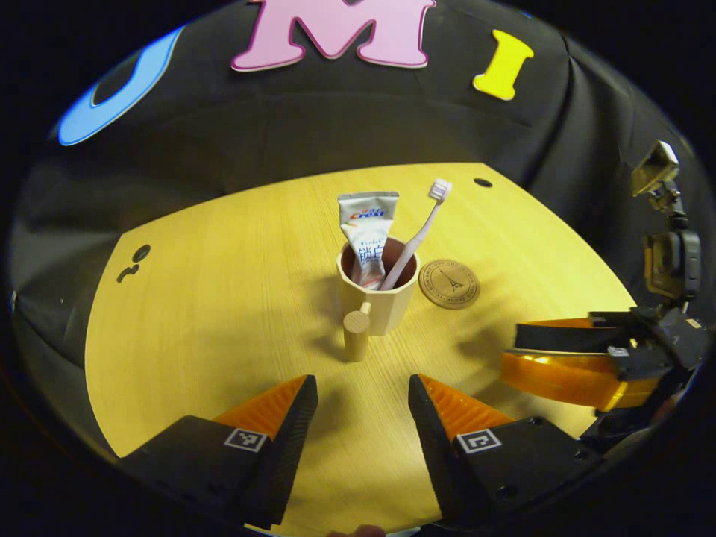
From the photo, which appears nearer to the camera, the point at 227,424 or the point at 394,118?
the point at 227,424

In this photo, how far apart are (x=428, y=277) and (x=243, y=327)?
0.850 feet

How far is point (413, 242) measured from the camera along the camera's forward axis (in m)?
0.219

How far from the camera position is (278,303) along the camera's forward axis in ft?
0.962

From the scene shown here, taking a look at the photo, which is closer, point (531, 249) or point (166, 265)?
point (166, 265)

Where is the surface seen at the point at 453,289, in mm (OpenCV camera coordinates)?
(132, 32, 313)

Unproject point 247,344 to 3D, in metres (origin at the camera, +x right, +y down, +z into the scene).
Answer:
(-0.133, 0.103, 0.253)

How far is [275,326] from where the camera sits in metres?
0.272

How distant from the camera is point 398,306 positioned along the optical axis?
0.741 feet

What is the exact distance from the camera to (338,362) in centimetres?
24.5

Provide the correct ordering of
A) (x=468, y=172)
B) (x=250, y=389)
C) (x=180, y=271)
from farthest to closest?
(x=468, y=172)
(x=180, y=271)
(x=250, y=389)

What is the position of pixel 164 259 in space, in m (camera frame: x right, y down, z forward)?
(-0.363, -0.022, 0.339)

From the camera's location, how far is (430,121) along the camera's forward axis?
1.404 ft

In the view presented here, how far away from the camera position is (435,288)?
0.313m

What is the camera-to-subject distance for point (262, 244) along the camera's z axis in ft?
1.199

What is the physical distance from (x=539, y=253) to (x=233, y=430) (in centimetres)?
51.4

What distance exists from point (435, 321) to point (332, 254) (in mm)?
181

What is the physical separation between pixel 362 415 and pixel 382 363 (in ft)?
0.230

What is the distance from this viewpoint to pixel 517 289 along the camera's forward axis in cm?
31.2

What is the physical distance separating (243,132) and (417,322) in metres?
0.458

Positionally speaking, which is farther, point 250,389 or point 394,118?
point 394,118

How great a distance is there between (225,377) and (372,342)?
184mm

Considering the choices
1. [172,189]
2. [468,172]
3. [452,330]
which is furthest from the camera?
[468,172]
